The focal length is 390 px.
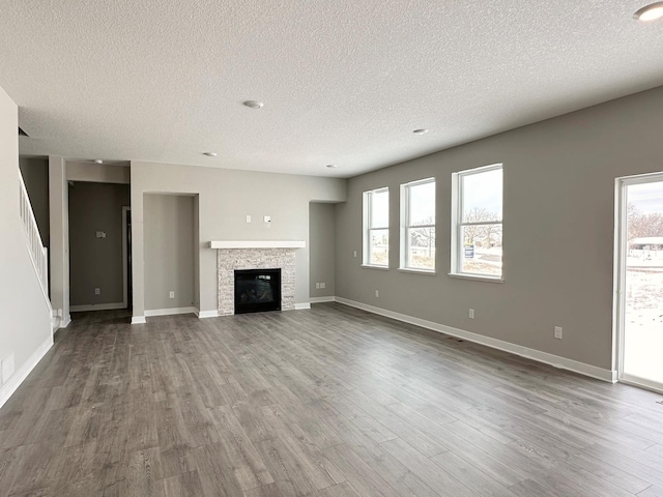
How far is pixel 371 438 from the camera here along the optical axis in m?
2.58

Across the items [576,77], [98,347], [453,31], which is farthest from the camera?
[98,347]

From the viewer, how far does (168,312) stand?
714cm

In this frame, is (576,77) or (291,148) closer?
(576,77)

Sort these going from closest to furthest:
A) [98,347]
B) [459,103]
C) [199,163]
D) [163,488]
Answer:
[163,488]
[459,103]
[98,347]
[199,163]

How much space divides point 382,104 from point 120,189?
6.17 meters

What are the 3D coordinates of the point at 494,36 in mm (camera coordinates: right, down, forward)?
(1051, -1364, 2496)

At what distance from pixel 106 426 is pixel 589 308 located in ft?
14.2

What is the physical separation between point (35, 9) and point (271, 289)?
224 inches

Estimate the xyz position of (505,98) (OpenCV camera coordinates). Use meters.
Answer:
(1.61, -1.39, 3.59)

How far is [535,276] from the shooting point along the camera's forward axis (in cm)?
431

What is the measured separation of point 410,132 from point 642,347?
317 cm

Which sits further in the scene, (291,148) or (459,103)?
(291,148)

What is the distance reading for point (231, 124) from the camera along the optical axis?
14.3 ft

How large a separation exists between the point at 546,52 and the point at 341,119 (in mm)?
2042

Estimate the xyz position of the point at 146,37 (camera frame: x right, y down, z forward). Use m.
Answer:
(-1.20, -1.36, 2.51)

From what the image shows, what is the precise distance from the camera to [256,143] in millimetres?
5172

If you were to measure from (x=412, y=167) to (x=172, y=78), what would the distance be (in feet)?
13.2

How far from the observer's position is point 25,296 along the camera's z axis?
3.83m

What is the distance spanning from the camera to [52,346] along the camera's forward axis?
4.84 meters

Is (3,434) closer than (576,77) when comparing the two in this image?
Yes

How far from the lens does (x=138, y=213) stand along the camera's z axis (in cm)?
634

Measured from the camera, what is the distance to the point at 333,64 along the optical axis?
2.89 metres
